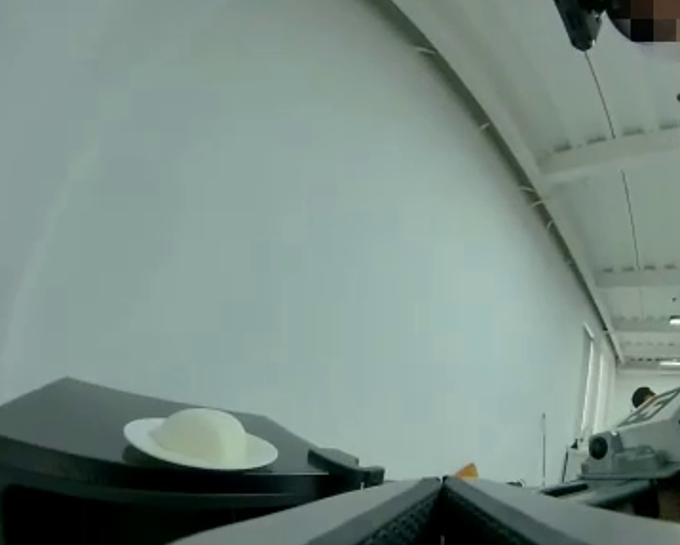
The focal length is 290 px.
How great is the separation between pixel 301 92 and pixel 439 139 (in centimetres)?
69.1

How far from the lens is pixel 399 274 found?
1023 millimetres

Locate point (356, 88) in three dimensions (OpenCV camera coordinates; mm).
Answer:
(26, -706, 1068)

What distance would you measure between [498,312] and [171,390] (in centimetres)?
141.9

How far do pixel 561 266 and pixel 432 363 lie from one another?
5.869 feet

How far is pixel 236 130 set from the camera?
0.81m

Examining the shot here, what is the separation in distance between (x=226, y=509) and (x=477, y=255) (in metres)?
1.39

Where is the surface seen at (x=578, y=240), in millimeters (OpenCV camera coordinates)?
(2008, -385, 1951)

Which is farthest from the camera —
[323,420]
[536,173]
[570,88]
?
[536,173]

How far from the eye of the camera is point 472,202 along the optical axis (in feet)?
4.47

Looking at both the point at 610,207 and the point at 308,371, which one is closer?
the point at 308,371

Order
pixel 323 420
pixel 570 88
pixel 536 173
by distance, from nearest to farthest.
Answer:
pixel 323 420 < pixel 570 88 < pixel 536 173

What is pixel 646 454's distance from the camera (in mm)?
80

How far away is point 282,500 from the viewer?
0.23 metres

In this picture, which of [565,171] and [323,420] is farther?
[565,171]

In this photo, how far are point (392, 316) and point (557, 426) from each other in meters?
1.89

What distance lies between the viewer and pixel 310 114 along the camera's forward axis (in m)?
0.94

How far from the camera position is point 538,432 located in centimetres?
141.3

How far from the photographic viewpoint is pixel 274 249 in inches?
31.97

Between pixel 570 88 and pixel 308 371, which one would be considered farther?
pixel 570 88

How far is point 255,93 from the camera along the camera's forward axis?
2.809 feet

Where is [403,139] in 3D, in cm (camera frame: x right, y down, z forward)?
(23.5, -55.8, 116.0)

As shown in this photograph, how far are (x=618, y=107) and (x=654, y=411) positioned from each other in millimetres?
1948
